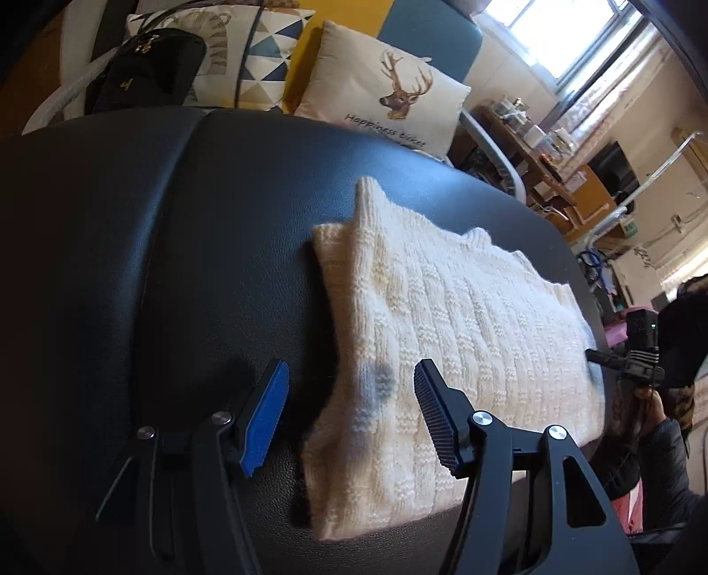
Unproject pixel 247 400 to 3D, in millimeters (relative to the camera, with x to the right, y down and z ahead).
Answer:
(-35, 36, 84)

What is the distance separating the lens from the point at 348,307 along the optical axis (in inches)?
6.06

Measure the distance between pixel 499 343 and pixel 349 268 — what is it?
131mm

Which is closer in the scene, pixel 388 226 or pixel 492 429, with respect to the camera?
pixel 492 429

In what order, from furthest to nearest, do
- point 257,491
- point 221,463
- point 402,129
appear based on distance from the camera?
point 402,129
point 257,491
point 221,463

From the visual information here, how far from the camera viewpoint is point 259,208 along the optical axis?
0.200 metres

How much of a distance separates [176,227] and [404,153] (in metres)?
0.307

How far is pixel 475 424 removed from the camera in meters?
0.067

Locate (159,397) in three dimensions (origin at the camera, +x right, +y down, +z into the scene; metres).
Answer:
(-0.105, 0.056, 0.117)

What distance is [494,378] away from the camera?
168mm

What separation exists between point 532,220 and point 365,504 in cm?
58.9

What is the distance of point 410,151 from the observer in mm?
352

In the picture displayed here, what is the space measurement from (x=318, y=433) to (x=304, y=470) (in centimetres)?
2.4

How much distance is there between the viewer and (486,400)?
0.526 feet

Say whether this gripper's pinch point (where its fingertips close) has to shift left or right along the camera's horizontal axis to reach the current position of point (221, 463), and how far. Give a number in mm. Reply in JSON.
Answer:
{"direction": "left", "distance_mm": 33}

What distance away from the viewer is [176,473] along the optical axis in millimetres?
57

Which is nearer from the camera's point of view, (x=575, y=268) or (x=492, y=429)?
(x=492, y=429)

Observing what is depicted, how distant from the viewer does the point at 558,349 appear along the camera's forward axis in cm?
23.1

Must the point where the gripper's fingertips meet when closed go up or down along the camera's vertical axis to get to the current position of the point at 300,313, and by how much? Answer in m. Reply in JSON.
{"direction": "up", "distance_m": 0.024}

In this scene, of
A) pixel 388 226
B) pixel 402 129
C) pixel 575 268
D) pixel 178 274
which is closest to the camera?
pixel 178 274

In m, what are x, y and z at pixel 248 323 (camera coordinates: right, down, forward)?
(-0.062, 0.016, 0.158)

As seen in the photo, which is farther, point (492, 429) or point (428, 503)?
point (428, 503)

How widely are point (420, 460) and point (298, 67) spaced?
33.30 inches

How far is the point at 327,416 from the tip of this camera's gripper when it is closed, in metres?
0.031

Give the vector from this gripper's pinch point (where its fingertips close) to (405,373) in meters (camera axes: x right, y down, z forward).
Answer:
(0.030, 0.007, 0.012)

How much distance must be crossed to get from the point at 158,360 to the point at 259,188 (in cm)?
15.7

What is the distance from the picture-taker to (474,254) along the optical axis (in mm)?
248
